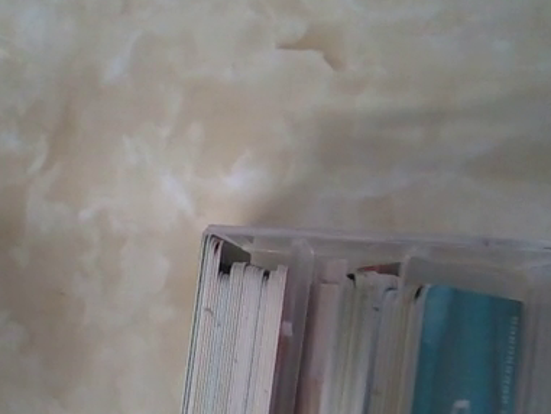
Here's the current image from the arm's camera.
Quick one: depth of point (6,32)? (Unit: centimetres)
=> 30.3cm.
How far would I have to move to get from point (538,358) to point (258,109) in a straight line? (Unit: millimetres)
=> 127mm.
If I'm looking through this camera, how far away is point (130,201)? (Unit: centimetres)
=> 24.1cm.
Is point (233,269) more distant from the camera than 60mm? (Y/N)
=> Y.
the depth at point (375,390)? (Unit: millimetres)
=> 125mm.
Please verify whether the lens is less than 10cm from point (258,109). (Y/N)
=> N.
